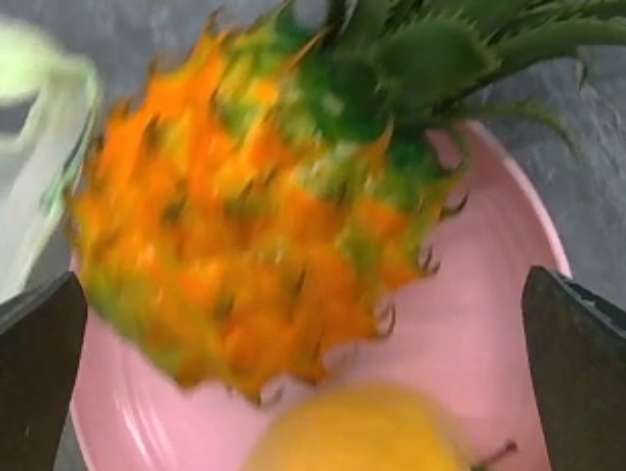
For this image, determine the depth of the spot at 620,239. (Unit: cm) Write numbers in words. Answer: Twenty-five centimetres.
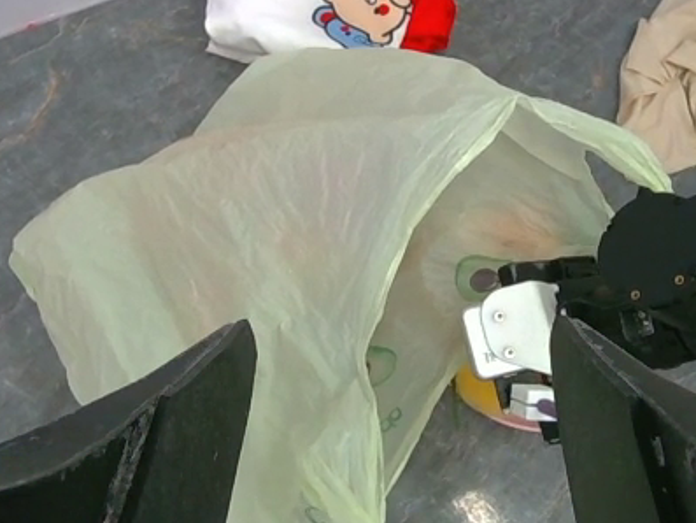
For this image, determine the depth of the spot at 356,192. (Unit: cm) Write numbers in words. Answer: Thirty-nine centimetres.
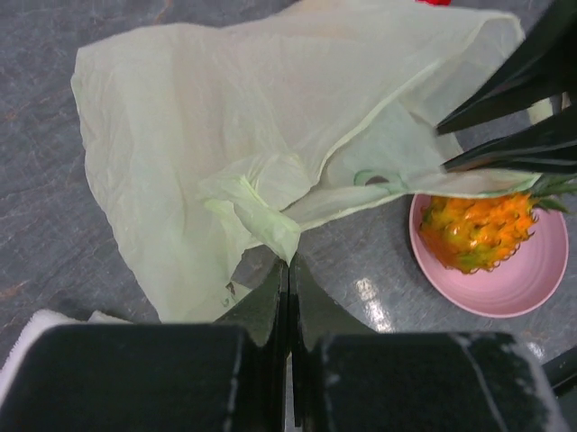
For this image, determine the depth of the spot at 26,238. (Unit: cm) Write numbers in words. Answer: Thirty-nine centimetres.
